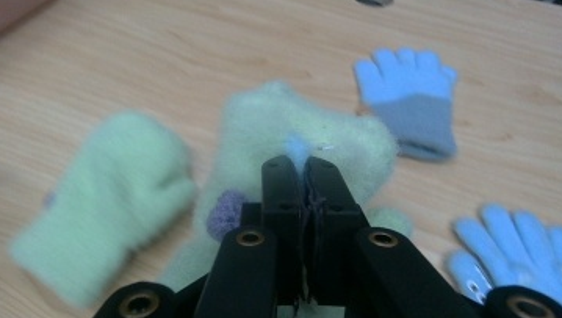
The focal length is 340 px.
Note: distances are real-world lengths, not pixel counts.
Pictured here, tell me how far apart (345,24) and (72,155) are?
278mm

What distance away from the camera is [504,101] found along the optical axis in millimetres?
306

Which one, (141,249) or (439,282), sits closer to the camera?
(439,282)

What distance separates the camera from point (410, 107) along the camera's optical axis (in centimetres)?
26.6

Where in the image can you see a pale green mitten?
(276, 124)

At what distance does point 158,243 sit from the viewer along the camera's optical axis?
194 mm

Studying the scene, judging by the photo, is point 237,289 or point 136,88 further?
point 136,88

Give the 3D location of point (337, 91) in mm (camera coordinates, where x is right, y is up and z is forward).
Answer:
(47, 56, 290)

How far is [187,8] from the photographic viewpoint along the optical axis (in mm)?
341

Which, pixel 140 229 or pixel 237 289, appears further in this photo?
pixel 140 229

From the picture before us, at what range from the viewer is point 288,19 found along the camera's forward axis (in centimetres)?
34.7

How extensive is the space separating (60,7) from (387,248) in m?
0.382

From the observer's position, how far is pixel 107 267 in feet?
0.543

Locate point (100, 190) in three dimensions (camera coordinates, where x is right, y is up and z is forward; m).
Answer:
(-0.102, -0.018, 0.187)

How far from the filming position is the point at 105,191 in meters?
0.186

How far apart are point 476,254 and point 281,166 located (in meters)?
0.163

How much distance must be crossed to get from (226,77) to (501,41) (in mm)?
288

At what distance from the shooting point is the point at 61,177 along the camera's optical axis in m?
0.211
